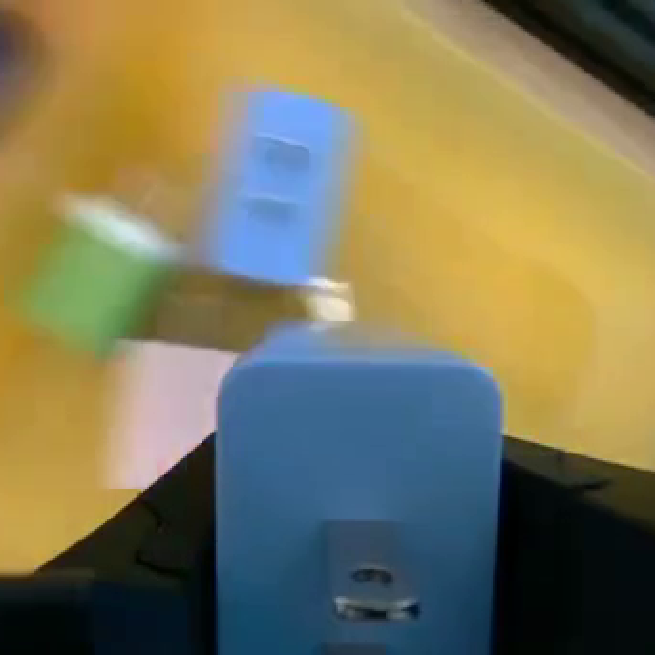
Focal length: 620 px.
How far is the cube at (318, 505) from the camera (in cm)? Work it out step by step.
Actual span ≈ 3.0 cm
Edges: (214, 505), (499, 505)
Apparent span = 499 - 214 = 285 px
Depth = focal length * actual span / apparent span = 620 * 3.0 / 285 = 6.5 cm
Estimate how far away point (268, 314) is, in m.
0.21
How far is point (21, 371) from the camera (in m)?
0.20
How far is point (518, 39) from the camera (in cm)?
21.1
